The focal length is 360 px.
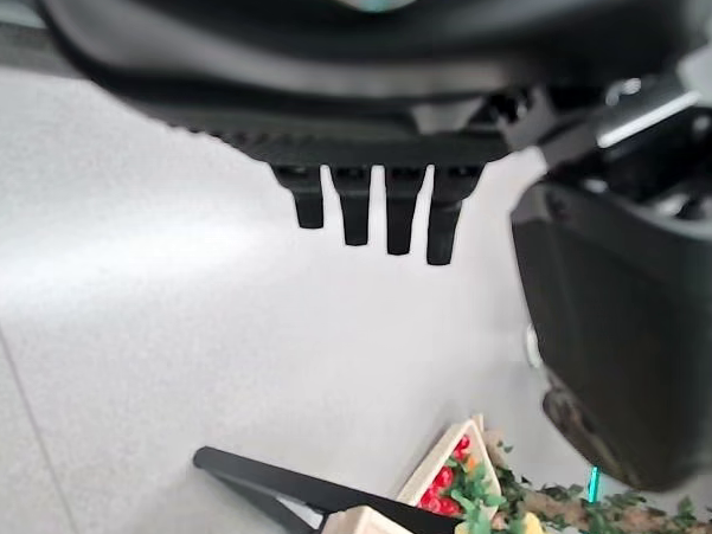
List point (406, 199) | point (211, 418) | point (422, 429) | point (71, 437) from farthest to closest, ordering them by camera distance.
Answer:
point (422, 429) → point (211, 418) → point (71, 437) → point (406, 199)

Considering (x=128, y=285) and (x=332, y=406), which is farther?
(x=332, y=406)

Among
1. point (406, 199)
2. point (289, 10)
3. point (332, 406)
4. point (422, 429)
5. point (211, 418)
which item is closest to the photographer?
point (289, 10)

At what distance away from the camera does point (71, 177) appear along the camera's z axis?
0.54 m

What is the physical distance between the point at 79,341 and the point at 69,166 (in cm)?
24.6

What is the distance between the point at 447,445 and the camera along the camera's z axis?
1.05 metres

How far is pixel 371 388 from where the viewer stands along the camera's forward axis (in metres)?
0.94

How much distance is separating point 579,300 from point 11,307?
0.61m

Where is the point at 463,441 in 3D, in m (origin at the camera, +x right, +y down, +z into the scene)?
(0.333, 0.535, 1.085)

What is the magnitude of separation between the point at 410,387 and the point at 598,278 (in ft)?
3.57

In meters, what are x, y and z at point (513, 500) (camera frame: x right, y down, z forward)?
(0.516, 0.763, 1.139)

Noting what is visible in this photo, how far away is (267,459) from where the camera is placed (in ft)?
2.26

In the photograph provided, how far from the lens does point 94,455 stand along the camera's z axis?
0.50 metres

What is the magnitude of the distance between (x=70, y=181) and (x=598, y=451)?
662 millimetres

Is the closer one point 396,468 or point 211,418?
point 211,418

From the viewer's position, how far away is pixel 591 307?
63 millimetres

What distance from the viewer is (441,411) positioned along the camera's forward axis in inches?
46.62

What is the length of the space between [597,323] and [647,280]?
0.01m

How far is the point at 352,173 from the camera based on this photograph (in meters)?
0.11

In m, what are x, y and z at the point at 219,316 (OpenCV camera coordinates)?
(-0.246, 0.089, 0.667)

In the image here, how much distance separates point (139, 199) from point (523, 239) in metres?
0.66

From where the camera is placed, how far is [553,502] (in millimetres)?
1104
